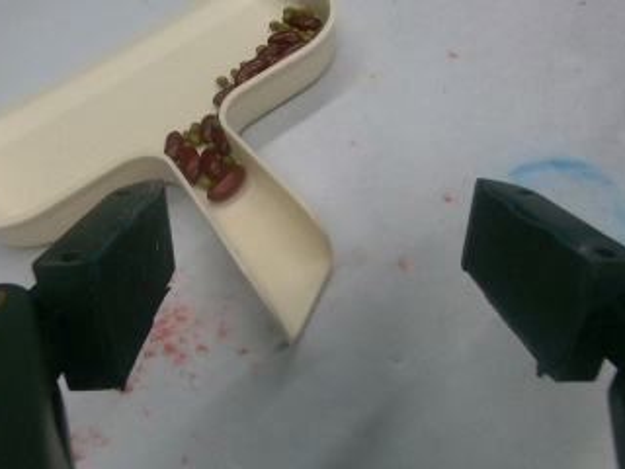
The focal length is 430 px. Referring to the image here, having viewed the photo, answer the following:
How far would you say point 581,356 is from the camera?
0.08 metres

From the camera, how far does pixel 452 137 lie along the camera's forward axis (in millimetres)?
156

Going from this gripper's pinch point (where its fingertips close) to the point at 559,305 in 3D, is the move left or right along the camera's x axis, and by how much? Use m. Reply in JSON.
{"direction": "right", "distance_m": 0.044}

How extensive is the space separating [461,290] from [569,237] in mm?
52

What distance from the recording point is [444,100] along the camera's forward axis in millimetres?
166

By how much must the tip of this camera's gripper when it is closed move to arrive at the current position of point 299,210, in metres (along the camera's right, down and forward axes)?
(-0.005, -0.004, 0.037)

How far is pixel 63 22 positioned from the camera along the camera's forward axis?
238mm

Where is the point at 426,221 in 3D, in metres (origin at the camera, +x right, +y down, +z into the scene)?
(0.037, -0.004, 0.140)

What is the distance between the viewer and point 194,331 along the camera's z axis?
133 mm

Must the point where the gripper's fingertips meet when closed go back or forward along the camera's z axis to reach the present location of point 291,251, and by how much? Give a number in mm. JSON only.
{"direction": "forward", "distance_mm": 34}

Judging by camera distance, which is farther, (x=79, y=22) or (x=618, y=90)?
(x=79, y=22)

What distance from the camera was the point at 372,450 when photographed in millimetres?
109

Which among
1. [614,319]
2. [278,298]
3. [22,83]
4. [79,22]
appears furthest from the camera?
[79,22]

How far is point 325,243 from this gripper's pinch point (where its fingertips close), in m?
0.03

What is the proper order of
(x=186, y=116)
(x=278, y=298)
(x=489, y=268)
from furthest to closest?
1. (x=186, y=116)
2. (x=278, y=298)
3. (x=489, y=268)

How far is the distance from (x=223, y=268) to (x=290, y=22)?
0.13 meters

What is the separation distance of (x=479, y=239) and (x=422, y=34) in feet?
0.41

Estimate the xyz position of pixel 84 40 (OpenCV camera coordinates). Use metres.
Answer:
(-0.124, -0.106, 0.225)

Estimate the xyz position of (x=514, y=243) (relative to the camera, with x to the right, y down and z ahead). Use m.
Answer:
(0.042, 0.002, 0.090)

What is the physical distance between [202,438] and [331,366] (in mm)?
41

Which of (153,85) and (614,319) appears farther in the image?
(153,85)

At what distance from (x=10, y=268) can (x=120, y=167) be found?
0.06 metres

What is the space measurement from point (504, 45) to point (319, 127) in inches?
3.33

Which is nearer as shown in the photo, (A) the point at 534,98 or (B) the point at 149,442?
(B) the point at 149,442

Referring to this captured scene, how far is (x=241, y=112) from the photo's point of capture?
6.45 inches

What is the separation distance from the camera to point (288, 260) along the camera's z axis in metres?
0.14

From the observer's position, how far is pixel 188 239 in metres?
0.15
